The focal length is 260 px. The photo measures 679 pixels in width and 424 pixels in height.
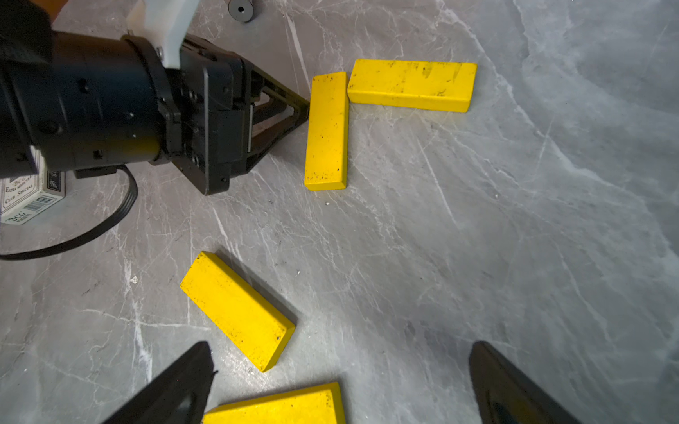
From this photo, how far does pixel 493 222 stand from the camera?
0.550ft

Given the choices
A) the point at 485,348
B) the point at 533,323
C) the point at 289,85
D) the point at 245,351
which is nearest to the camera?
the point at 485,348

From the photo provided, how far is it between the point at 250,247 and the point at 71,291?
0.617 feet

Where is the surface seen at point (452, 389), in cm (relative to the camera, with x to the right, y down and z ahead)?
(6.5, 9.5, 15.3)

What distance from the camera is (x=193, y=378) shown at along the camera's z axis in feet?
0.283

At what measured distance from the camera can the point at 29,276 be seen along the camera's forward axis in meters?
0.267

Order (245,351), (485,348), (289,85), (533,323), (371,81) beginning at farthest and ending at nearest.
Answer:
(289,85)
(371,81)
(245,351)
(533,323)
(485,348)

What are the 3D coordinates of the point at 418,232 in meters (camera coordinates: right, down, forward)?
(0.053, 0.013, 0.178)

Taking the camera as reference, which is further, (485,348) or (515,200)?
(515,200)

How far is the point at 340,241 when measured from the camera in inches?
7.52

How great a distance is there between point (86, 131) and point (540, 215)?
240 millimetres

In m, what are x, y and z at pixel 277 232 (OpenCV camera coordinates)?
(-0.049, 0.015, 0.206)

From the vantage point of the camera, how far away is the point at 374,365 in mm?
167

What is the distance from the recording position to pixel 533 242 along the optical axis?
0.159m

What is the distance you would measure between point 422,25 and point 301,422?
28.5 cm

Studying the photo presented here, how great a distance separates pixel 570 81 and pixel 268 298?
25.4cm

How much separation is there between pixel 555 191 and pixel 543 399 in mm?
139

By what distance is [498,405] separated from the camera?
0.083 m

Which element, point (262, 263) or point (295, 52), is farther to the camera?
point (295, 52)

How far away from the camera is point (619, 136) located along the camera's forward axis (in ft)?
0.528

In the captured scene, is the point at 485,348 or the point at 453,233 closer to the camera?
the point at 485,348

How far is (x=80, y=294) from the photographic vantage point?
9.59 inches

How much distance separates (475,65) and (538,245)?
12.0cm
